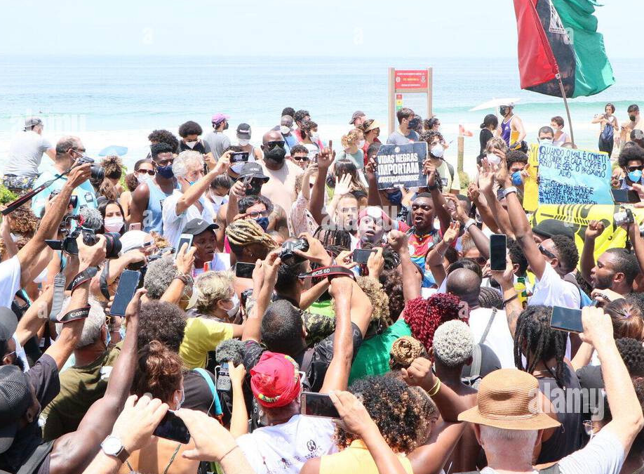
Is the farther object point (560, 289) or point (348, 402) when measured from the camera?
point (560, 289)

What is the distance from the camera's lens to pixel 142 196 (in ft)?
26.4

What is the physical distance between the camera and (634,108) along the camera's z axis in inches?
750

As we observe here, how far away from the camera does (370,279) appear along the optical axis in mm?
4822

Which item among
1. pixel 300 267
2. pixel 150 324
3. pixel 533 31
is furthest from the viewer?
pixel 533 31

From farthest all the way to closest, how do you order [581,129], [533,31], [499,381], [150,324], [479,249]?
[581,129]
[533,31]
[479,249]
[150,324]
[499,381]

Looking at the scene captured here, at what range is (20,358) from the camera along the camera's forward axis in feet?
14.8

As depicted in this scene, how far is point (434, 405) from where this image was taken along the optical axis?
3.45 metres

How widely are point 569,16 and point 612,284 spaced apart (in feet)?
20.0

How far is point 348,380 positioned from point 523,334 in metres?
0.91

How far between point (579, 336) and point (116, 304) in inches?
106

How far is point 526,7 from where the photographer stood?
1045cm

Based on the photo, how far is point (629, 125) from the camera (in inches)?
798

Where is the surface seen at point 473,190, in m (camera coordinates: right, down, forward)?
(1.23, -0.38, 7.09)

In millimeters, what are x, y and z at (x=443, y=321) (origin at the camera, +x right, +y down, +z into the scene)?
(610, 424, 4401)

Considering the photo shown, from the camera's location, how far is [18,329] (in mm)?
4772

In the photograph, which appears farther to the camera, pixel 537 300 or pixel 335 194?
pixel 335 194

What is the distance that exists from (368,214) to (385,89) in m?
74.3

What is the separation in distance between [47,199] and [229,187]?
1.62 metres

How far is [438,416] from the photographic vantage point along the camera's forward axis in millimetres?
3497

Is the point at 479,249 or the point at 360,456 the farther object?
the point at 479,249

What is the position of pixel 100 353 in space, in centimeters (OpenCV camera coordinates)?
(-107, 57, 431)

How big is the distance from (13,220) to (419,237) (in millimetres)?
2993
